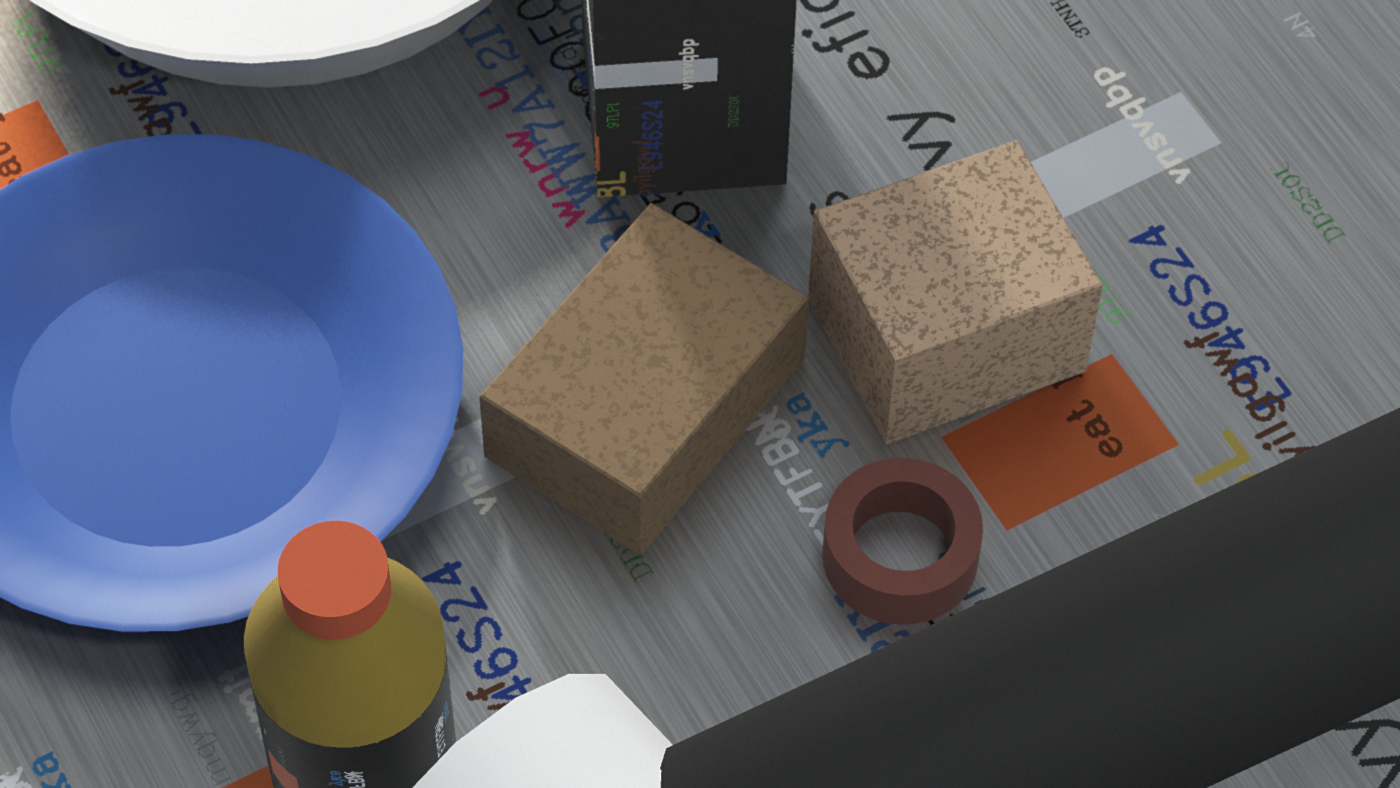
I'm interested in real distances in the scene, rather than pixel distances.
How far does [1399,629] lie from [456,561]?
460 millimetres

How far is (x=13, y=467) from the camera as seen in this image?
1.106 meters

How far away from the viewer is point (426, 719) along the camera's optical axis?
38.83 inches

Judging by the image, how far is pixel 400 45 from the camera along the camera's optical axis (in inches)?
45.93

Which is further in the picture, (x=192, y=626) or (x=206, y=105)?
(x=206, y=105)

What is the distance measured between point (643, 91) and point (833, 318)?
95mm

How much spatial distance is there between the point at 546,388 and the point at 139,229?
0.160 m

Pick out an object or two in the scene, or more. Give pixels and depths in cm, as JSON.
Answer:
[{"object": "bottle", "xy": [348, 665], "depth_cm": 95.5}, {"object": "box", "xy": [952, 291], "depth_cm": 108.9}]

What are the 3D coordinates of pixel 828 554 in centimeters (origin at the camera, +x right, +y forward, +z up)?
(4.0, 108.2, -5.0)

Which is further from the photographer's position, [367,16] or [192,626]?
[367,16]

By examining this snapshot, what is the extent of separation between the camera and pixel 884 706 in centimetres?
69.6

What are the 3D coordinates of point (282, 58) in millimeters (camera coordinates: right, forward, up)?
(-137, 1143, 110)

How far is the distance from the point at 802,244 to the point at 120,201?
226 millimetres

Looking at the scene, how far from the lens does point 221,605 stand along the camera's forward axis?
1063 mm

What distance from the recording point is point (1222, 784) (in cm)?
105.8

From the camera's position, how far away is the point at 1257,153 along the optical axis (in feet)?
3.881

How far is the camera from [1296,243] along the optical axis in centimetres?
116.3
